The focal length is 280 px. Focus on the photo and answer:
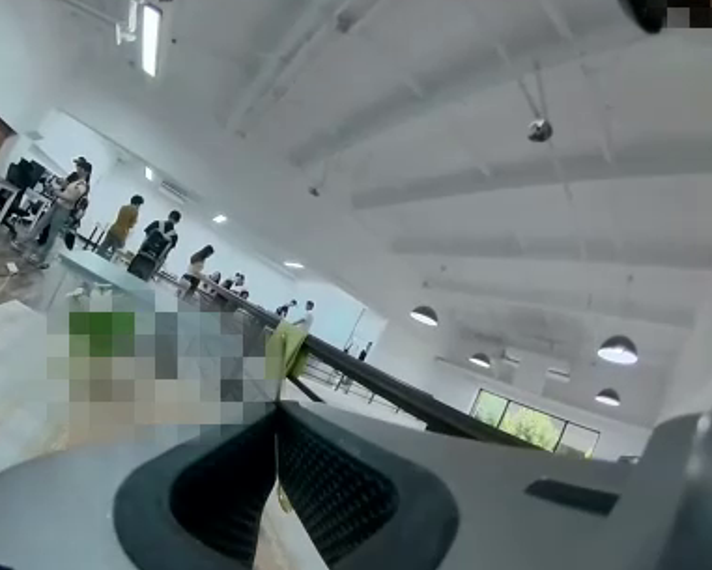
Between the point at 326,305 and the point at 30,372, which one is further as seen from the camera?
the point at 326,305

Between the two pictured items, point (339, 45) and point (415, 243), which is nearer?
point (339, 45)

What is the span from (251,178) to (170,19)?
2168mm

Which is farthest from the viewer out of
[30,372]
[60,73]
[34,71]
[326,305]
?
[326,305]

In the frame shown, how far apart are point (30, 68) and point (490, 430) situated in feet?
14.119

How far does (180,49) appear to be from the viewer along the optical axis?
205.8 centimetres

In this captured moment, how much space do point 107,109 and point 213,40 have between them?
1.733 m

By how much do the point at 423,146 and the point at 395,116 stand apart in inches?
17.78

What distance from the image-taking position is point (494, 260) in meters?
4.054

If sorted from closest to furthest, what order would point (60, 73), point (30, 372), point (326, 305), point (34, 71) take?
point (30, 372), point (34, 71), point (60, 73), point (326, 305)

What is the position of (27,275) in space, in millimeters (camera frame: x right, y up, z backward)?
(-2740, 35, -1346)

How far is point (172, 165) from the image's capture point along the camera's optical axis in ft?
9.372

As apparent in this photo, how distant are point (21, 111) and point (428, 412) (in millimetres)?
4396

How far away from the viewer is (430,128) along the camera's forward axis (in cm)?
253.9

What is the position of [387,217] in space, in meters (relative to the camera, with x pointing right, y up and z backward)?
(0.502, 1.008, -4.335)

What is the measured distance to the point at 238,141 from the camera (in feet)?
10.730

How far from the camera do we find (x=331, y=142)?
314.5 centimetres

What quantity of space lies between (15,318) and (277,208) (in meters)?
3.742

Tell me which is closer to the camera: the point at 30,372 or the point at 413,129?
the point at 30,372

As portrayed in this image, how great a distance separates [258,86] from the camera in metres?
2.354

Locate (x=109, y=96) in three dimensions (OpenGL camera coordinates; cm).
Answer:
(-287.4, 241.2, -215.1)

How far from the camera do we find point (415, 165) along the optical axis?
308.8 cm

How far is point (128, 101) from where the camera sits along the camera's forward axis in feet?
7.600
